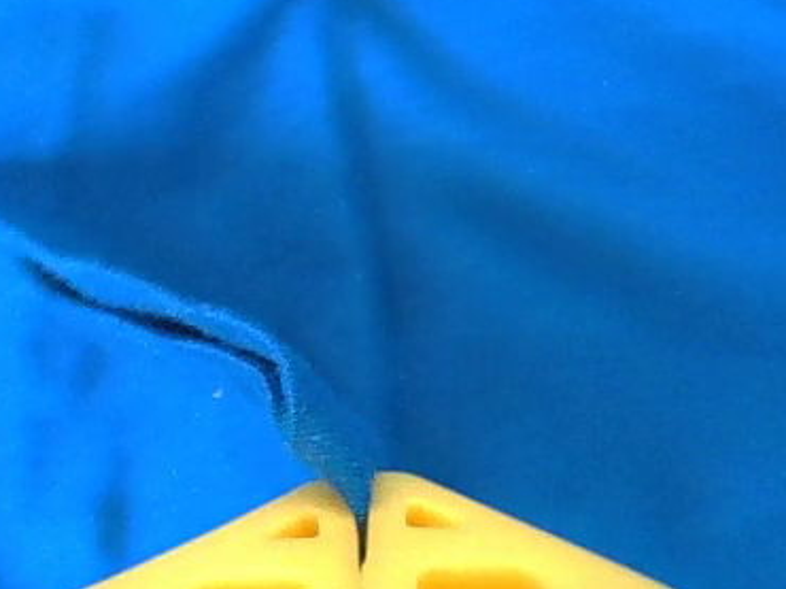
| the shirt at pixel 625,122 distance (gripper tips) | 7.9 centimetres |
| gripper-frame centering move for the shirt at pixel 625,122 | right by 4.4 centimetres; up by 2.6 centimetres |
